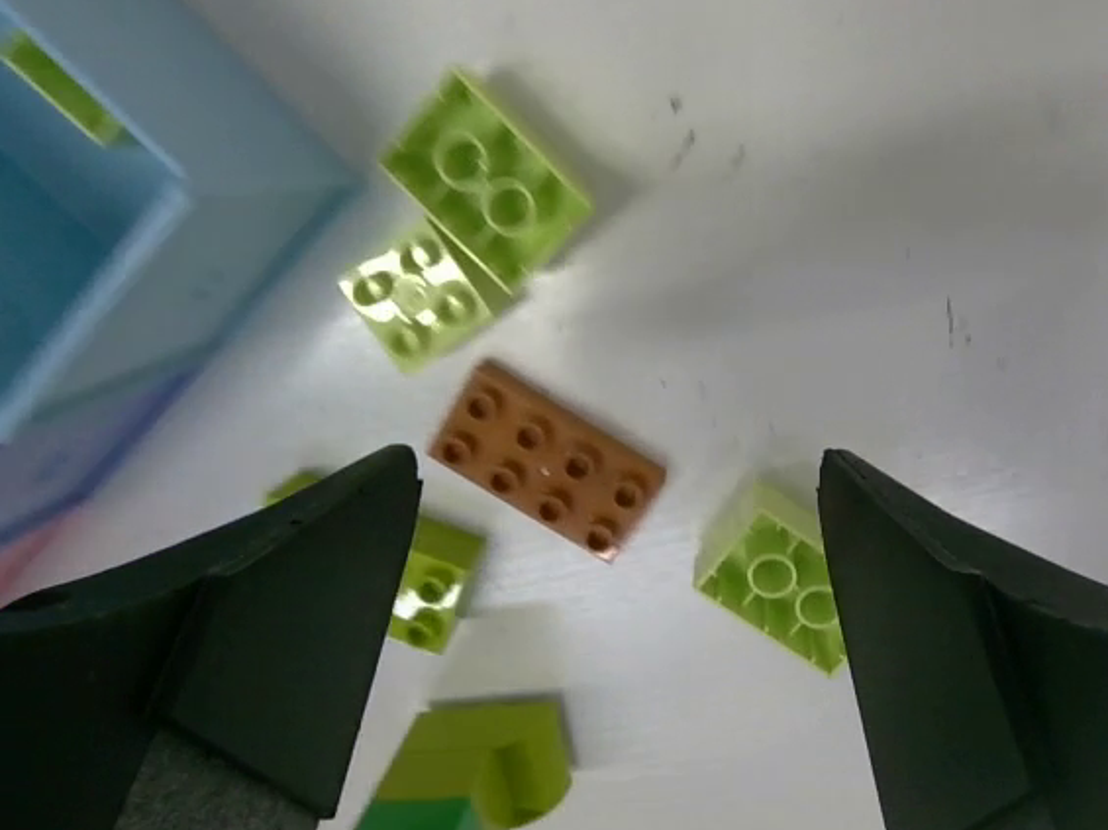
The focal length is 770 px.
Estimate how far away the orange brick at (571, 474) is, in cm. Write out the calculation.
True size: about 6.3 cm
Edge pixels: (453, 403), (642, 517)
Apparent size = sqrt((642 - 453)^2 + (517 - 403)^2) = 221 px
Distance = focal length * true size / apparent size = 770 * 6.3 / 221 = 22.0 cm
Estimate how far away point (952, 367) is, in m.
0.211
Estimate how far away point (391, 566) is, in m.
0.136
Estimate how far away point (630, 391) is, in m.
0.222
